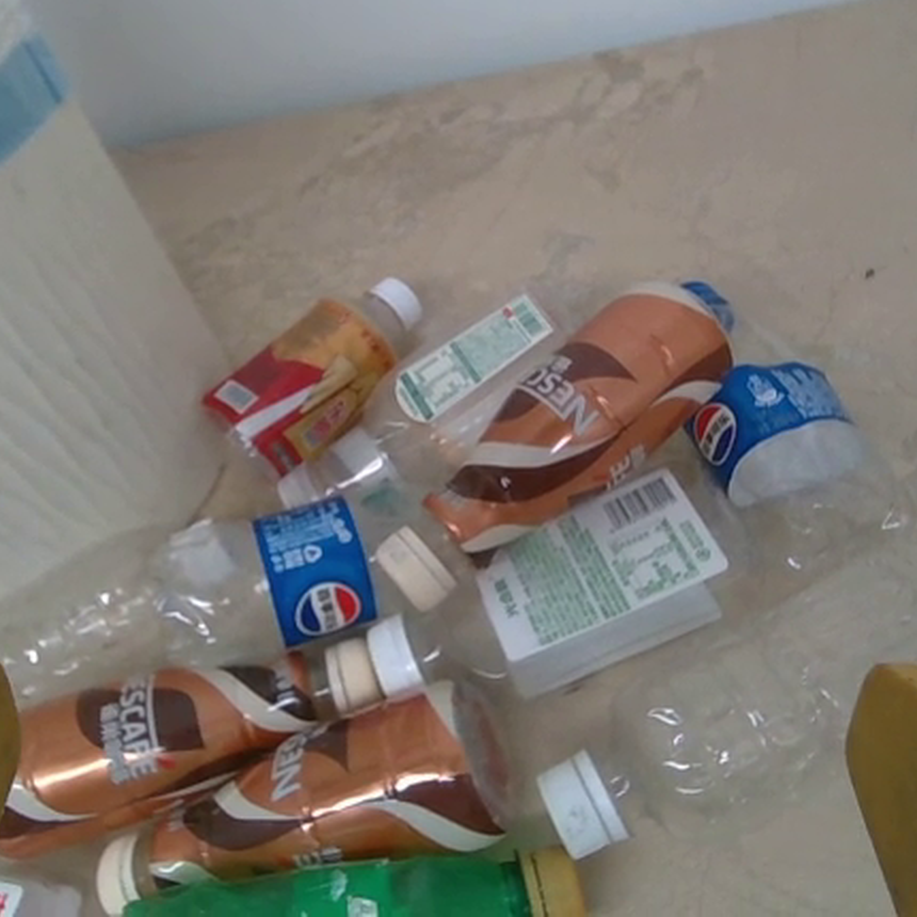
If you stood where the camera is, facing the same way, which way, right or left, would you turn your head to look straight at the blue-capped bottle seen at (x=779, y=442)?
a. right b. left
a. right

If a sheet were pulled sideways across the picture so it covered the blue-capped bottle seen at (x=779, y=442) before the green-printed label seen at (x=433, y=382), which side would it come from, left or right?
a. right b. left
a. right

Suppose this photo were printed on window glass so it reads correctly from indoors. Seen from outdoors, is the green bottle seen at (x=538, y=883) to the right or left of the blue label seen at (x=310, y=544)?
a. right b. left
b. left

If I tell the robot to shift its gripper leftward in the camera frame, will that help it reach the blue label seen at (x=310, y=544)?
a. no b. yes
b. yes

